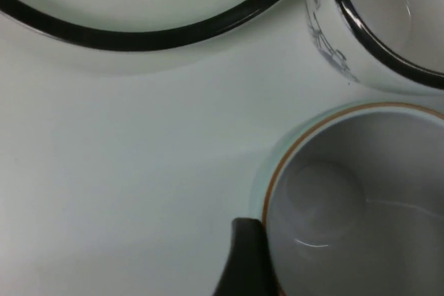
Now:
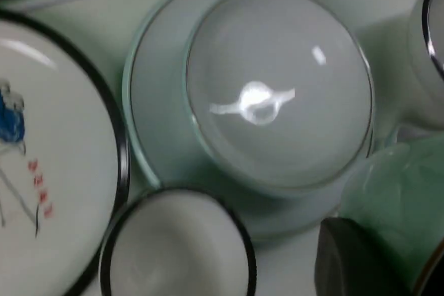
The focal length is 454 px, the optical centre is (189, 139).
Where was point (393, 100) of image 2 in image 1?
out of view
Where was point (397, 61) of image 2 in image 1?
out of view
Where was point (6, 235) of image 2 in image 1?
out of view
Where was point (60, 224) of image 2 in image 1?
out of view
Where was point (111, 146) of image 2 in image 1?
out of view
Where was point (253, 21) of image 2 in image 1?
out of view
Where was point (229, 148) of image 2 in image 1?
out of view
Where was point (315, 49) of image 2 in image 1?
out of view
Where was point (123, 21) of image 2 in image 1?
out of view
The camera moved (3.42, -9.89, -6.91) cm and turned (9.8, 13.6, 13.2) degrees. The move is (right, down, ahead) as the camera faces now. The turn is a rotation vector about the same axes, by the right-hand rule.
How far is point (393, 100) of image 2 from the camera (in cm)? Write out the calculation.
Match in image 1: out of view, so can't triangulate
Depth by eye ≈ 35.5 cm
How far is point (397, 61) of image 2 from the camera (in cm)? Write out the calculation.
Match in image 1: out of view, so can't triangulate
Depth by eye ≈ 36.4 cm
